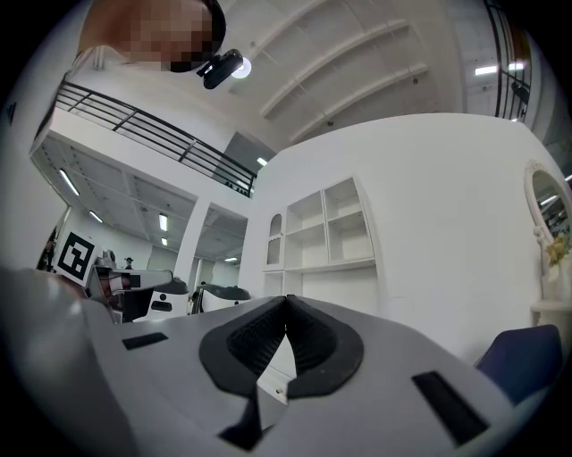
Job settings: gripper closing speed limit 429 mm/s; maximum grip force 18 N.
Tell me how far into the scene the surface at <262, 262> sits, measured from the camera.
5.5 ft.
What margin of depth does the surface at <317, 163> have over the surface at <214, 304>?
About 1.6 ft.
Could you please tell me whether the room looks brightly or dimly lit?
Brightly lit
Is the surface at <285, 223> at a shallower depth than the shelves at <326, 232>?
No
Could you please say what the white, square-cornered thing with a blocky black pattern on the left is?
A printed square marker
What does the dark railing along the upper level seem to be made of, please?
Metal, it seems
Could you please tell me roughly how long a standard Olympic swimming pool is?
50 metres
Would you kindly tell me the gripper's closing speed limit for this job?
429 mm/s
